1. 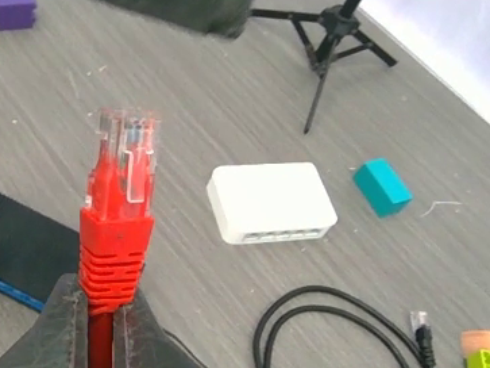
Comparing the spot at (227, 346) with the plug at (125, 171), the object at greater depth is the spot at (227, 346).
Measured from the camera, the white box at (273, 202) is 531mm away.
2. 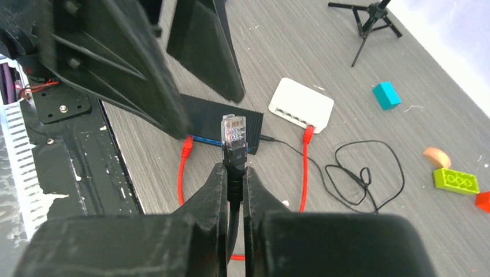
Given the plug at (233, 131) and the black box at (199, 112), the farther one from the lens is the black box.
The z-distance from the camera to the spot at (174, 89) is 127mm.
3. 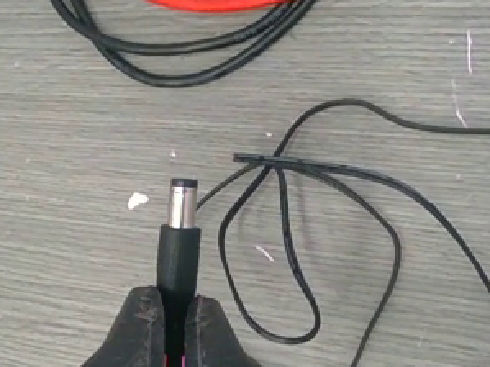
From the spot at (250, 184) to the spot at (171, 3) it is 85mm.
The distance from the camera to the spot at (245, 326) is 302mm.
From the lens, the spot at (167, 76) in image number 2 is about 124mm away.
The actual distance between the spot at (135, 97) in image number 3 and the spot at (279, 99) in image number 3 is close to 69mm.
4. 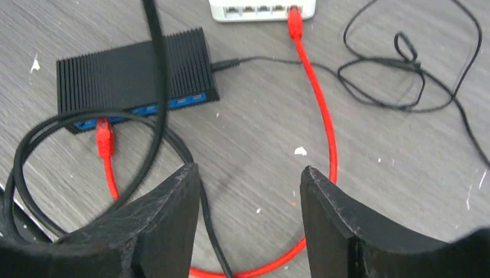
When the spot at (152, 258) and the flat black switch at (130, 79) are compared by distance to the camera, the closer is the spot at (152, 258).
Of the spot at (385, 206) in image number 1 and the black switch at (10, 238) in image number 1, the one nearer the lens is the black switch at (10, 238) in image number 1.
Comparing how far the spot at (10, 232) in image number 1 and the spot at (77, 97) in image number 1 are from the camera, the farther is the spot at (77, 97) in image number 1.
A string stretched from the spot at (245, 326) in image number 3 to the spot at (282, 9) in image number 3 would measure 136mm.
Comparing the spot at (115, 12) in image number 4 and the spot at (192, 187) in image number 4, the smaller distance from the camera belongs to the spot at (192, 187) in image number 4.
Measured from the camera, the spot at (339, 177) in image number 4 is 300mm away.
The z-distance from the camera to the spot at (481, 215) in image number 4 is 280mm.
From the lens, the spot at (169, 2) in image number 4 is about 375mm away.
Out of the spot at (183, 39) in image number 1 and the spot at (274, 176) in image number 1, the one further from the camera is the spot at (183, 39) in image number 1.
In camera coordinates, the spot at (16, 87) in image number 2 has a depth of 383mm.
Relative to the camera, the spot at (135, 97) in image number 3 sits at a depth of 328mm.
